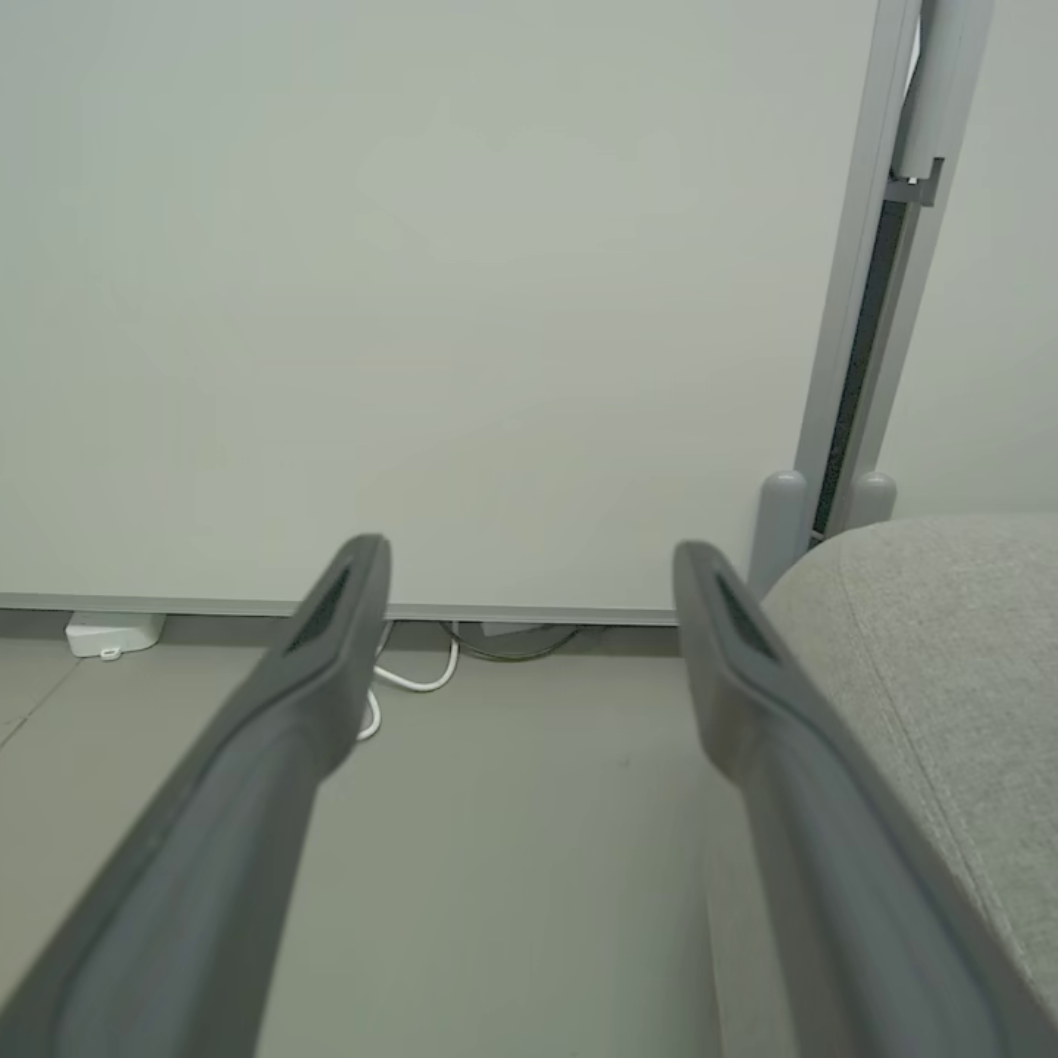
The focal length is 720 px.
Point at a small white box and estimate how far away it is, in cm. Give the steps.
Location: (103, 634)
Opposite edges: (66, 634), (157, 637)
Size in pixels = sqrt((157 - 66)**2 + (637 - 634)**2) = 91 px
Real size ~ 9.5 cm
Depth = focal length * real size / size in pixels = 720 * 9.5 / 91 = 75.2 cm
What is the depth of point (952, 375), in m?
0.594
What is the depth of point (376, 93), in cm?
51.0
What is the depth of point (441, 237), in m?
0.559
